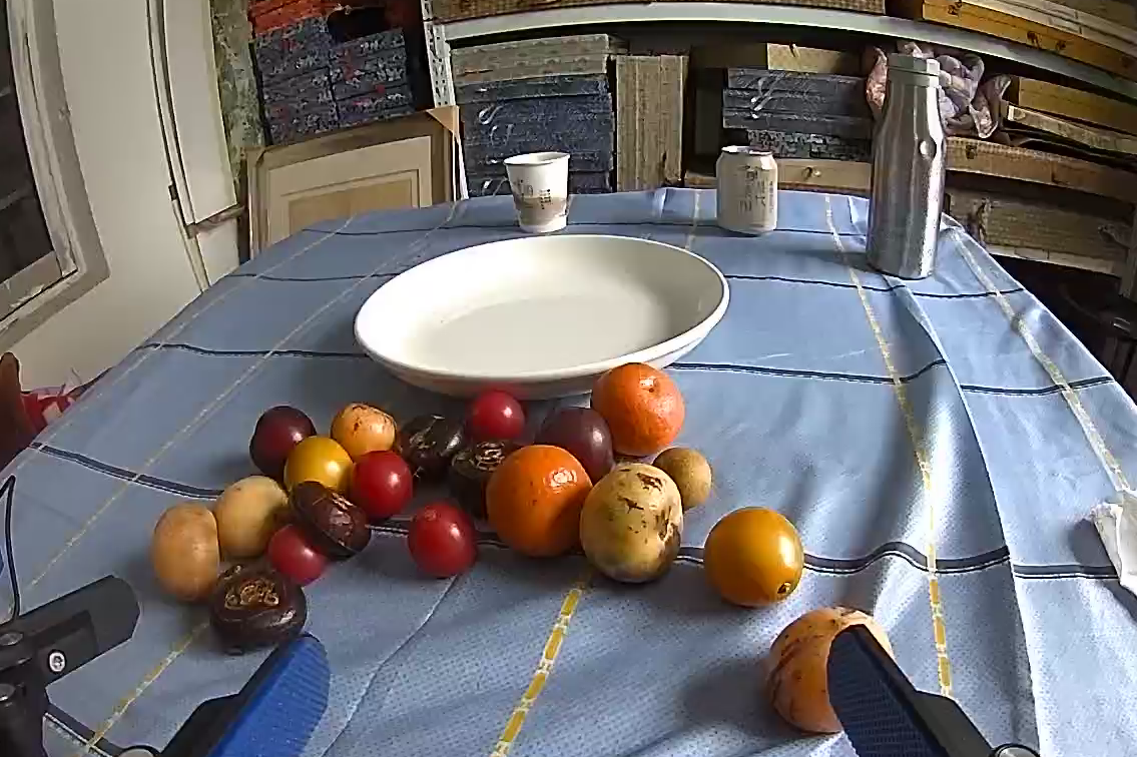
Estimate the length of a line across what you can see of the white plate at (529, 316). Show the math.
Physical size ≈ 24.7 cm
Edges: (356, 334), (727, 299)
Size in the image = √((727 − 356)² + (334 − 299)²) = 373 px
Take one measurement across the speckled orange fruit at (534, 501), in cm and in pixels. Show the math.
Physical size ≈ 4.5 cm
Edges: (522, 553), (549, 445)
Size in the image = √((549 − 522)² + (553 − 445)²) = 111 px
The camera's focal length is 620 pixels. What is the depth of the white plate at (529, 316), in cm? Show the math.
Depth = focal length × physical size / size in the image = 620 × 24.7 / 373 = 41.1 cm
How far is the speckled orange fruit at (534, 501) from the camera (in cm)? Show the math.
Depth = focal length × physical size / size in the image = 620 × 4.5 / 111 = 25.1 cm
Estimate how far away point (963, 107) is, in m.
1.038
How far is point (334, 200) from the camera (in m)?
1.434
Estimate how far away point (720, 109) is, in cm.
130.8
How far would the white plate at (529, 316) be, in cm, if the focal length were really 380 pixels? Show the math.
Depth = focal length × physical size / size in the image = 380 × 24.7 / 373 = 25.2 cm
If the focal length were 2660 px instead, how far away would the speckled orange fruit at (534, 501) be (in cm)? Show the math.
Depth = focal length × physical size / size in the image = 2660 × 4.5 / 111 = 107.8 cm
